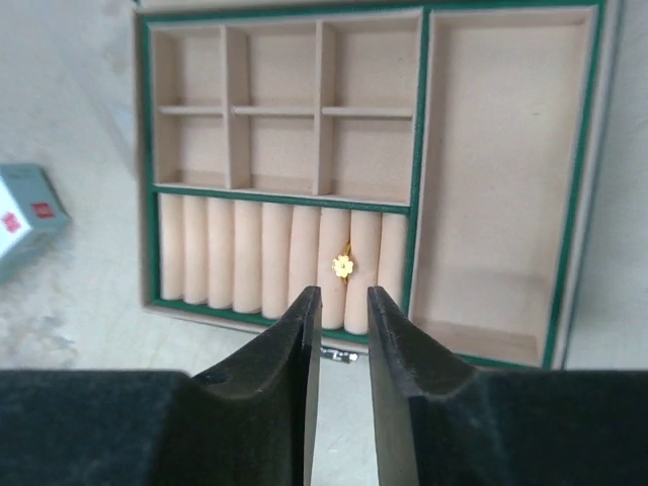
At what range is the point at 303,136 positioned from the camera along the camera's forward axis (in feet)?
0.751

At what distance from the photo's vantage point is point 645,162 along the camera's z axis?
0.208 m

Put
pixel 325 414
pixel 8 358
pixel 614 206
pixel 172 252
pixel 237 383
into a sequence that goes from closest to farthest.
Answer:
pixel 237 383 < pixel 614 206 < pixel 172 252 < pixel 325 414 < pixel 8 358

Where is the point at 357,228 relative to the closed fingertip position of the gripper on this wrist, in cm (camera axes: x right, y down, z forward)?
(1.0, -2.5, 6.2)

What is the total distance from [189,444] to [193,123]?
0.770 feet

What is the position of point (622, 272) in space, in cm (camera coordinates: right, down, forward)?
(15.6, 1.6, 21.9)

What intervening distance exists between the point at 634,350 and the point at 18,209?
0.407 m

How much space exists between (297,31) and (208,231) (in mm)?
112

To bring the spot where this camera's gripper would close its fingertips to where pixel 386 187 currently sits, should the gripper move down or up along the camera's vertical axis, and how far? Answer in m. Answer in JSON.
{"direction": "up", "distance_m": 0.045}

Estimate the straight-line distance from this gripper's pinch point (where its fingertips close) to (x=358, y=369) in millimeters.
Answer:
150

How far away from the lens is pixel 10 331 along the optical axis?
405 millimetres

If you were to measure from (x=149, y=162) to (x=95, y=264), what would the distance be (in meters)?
0.150

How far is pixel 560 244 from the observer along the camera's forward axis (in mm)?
177

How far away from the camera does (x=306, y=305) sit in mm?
122

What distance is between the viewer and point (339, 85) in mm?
217

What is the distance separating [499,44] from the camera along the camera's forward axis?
0.607ft

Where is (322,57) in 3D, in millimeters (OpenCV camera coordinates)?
(0, -85, 203)

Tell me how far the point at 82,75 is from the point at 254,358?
0.325 m

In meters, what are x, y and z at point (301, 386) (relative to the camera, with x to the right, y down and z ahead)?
(-0.005, 0.035, 0.106)

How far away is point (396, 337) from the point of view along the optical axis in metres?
0.096

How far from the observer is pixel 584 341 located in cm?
23.1

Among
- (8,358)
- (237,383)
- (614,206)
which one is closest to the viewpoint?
(237,383)

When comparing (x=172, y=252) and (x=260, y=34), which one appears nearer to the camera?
(x=260, y=34)

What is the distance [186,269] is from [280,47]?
0.130 m

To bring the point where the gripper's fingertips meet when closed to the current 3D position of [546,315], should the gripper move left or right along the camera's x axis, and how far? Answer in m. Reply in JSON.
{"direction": "right", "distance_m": 0.091}

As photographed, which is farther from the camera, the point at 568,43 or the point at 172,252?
the point at 172,252

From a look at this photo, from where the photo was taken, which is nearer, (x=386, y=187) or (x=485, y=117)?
(x=485, y=117)
